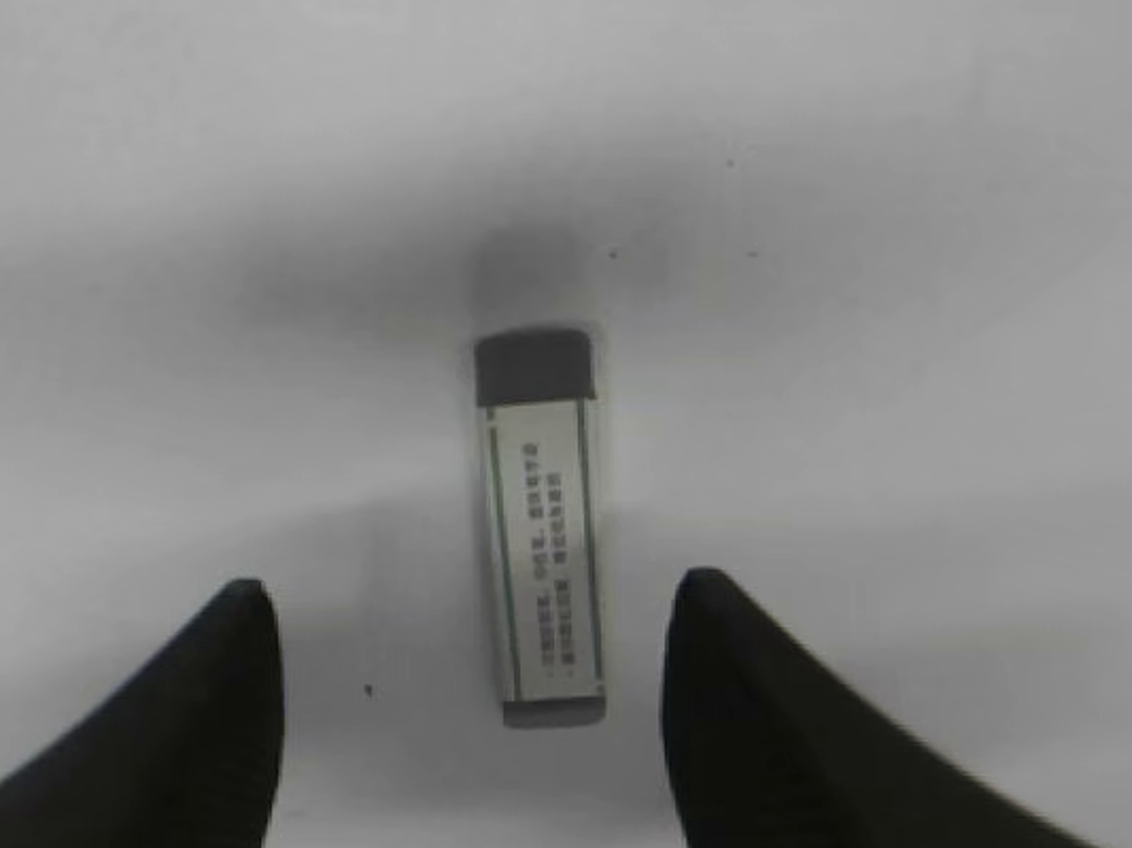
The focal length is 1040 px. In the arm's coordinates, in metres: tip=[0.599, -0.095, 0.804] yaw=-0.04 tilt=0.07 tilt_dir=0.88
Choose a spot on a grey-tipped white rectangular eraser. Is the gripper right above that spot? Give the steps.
Grey-tipped white rectangular eraser: at (544, 532)
Where the gripper would land: (465, 522)
Gap right in the image ≈ 0.011 m
Gap up in the image ≈ 0.003 m
Image right, in the arm's axes = (cos(yaw), sin(yaw)) = (cos(-0.04), sin(-0.04)) = (0.999, -0.040)
Image up, in the arm's axes = (-sin(yaw), cos(yaw)) = (0.040, 0.999)
Move = gap right × image right + gap up × image up = 0.011 × (0.999, -0.040) + 0.003 × (0.040, 0.999) = (0.011, 0.003) m
Target = tip + move = (0.599, -0.095) + (0.011, 0.003) = (0.610, -0.092) m
Length of the move = √(0.011² + 0.003²) = 0.011 m
Lined up (within 0.02 m)? 0.011 < 0.02, so yes
